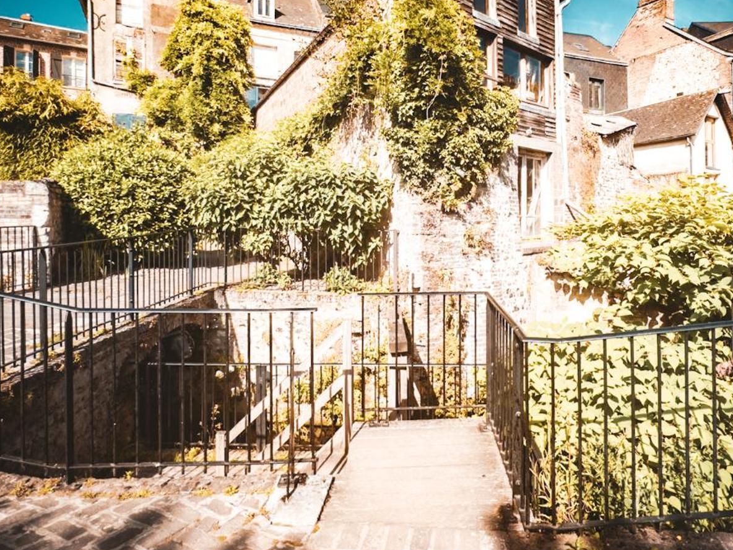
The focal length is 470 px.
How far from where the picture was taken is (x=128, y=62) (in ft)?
82.0

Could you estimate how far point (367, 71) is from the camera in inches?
420

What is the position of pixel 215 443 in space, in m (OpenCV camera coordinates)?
(-2.15, 2.43, 7.98)

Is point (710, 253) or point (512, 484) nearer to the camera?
point (512, 484)

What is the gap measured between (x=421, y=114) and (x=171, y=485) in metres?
7.71

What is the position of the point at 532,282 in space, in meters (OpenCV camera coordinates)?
(4.18, 0.11, 11.25)

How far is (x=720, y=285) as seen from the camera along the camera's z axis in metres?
5.79

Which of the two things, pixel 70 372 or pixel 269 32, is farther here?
pixel 269 32

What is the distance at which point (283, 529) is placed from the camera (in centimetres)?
350

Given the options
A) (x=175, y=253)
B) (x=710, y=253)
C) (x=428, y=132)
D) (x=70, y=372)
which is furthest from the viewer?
(x=175, y=253)

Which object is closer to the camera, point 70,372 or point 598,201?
point 70,372

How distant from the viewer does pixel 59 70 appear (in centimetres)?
2977

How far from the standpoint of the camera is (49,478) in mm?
4403

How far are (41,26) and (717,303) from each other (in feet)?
130

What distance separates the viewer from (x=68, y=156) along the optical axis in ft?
39.3

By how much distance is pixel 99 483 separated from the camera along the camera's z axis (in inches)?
168

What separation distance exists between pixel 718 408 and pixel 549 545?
9.27ft

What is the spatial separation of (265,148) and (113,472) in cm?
700

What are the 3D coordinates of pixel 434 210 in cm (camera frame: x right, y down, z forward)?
(152, -144, 972)

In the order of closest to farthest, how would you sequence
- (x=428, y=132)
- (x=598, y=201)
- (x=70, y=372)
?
(x=70, y=372), (x=428, y=132), (x=598, y=201)

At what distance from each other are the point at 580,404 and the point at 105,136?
45.8 ft

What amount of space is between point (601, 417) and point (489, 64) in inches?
416

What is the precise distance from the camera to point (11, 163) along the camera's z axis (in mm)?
14559
